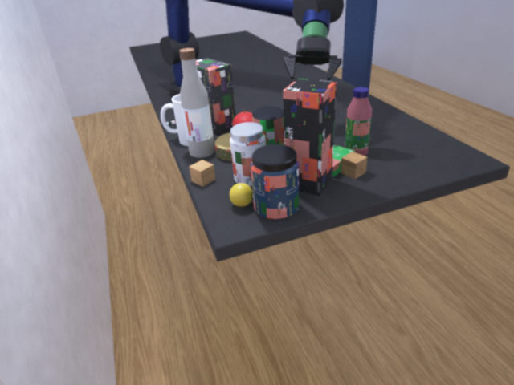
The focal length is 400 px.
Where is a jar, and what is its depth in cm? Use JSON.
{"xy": [244, 148], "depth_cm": 73.2}
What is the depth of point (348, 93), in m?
1.197
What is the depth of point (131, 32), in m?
3.610
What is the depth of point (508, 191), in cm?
230.9
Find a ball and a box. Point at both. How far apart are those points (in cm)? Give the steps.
Ball: at (241, 194), depth ≈ 70.1 cm
Box: at (311, 131), depth ≈ 68.0 cm
Gap in the image plane ≈ 16.3 cm
Depth gap = 70.1 − 68.0 = 2.1 cm
Distance = √(gap in the image plane² + depth gap²) = √(16.3² + 2.1²) = 16.4 cm
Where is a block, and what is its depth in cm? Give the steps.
Location: (353, 164)
Edge pixels: (352, 177), (354, 152)
Apparent size = √((354 − 352)² + (177 − 152)²) = 25 px
Physical size ≈ 5.1 cm
Depth = focal length × physical size / apparent size = 400 × 5.1 / 25 = 81.6 cm
